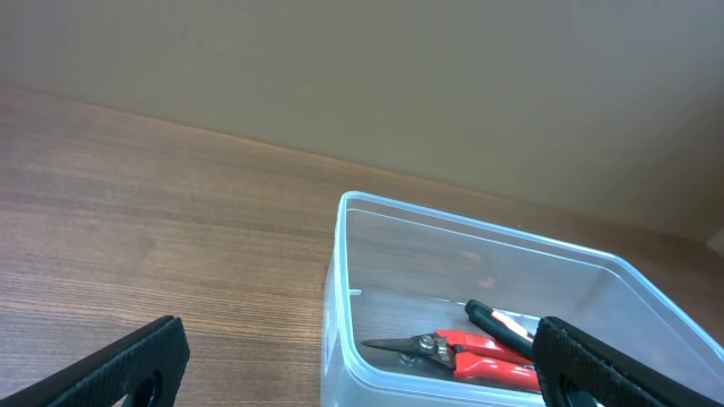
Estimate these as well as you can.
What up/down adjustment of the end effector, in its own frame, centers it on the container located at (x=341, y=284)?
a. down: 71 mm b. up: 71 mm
a
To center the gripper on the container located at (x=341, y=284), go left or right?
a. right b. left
b
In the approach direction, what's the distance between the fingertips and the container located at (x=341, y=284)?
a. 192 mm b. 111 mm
b
